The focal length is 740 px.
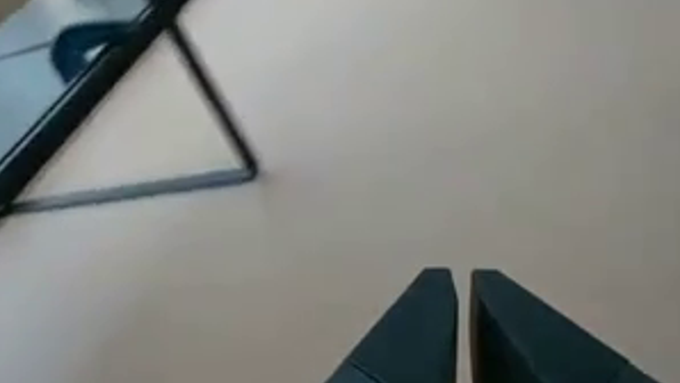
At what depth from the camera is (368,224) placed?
1.075 feet

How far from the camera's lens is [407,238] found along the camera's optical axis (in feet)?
1.017

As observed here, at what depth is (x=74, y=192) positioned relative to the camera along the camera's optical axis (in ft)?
1.579

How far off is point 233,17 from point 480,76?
28.7cm

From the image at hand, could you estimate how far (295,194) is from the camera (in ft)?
1.217

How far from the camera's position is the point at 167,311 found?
34.3cm

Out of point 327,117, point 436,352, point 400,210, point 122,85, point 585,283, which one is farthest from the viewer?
point 122,85

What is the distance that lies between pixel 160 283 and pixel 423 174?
13.7 cm

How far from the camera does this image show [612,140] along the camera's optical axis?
0.300 meters

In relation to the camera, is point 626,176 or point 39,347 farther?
point 39,347

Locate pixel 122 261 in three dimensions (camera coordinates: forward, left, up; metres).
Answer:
(0.393, 0.112, -0.036)

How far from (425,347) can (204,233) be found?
0.313 metres

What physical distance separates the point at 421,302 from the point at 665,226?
193 millimetres

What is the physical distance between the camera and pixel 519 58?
37.9 cm

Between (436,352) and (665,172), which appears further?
(665,172)

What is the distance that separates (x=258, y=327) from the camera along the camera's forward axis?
0.308 meters

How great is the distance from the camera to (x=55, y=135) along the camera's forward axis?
21.89 inches

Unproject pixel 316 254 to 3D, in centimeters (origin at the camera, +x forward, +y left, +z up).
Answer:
(32.8, 1.0, -2.7)

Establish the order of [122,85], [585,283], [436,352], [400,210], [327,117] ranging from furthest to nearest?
[122,85] > [327,117] > [400,210] > [585,283] > [436,352]

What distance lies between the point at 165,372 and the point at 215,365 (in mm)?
25

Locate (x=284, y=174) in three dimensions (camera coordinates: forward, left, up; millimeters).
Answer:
(390, 28, 9)

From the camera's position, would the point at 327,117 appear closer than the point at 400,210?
No

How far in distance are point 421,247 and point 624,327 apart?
94 millimetres
